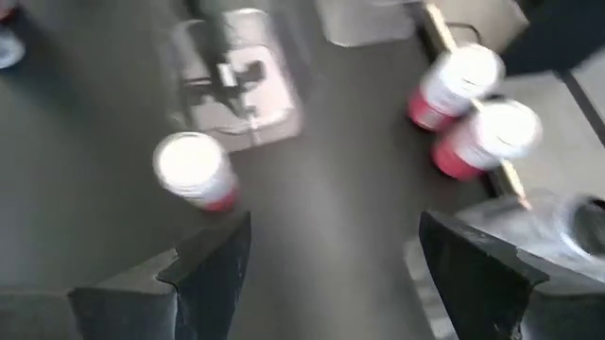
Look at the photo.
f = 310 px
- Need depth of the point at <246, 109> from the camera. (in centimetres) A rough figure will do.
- 45 centimetres.
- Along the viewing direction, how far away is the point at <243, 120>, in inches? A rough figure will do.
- 17 inches.
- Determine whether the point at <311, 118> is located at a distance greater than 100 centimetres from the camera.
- No.
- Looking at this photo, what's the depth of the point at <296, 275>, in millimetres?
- 390 millimetres.
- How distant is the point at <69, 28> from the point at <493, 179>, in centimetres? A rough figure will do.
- 67 centimetres.
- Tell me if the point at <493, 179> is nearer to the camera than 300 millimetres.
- No.
